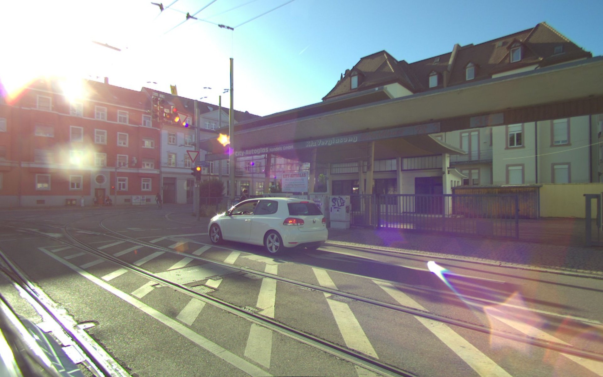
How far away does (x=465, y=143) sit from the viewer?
33.7 meters

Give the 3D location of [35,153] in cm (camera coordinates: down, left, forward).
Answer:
(-426, 3370, 4032)

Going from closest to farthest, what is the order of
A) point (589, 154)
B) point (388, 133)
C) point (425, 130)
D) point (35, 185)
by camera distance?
point (425, 130) < point (388, 133) < point (589, 154) < point (35, 185)

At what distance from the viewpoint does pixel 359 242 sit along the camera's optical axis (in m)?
10.4

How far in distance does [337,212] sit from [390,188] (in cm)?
1519

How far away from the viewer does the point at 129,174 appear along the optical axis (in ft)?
162

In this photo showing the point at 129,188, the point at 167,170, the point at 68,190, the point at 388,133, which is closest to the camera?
the point at 388,133

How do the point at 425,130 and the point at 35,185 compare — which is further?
the point at 35,185

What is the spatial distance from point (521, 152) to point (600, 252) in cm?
2462

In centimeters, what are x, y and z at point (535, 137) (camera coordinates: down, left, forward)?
(-428, -2109, 2773)

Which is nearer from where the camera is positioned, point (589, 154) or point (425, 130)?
point (425, 130)

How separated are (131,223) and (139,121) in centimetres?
3895

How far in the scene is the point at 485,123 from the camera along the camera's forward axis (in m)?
10.7

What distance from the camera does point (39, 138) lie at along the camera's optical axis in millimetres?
40540

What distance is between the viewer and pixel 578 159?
2647 cm

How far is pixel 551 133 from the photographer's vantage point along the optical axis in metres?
27.8

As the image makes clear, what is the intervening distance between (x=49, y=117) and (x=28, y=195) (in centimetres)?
1024

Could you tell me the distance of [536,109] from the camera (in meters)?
9.78

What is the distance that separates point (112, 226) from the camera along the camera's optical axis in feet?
49.7

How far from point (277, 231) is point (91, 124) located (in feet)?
160

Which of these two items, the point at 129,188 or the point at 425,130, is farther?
the point at 129,188

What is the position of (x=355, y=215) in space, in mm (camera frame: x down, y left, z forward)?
(1168, -2522, 13535)

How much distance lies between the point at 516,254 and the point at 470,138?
2928 centimetres
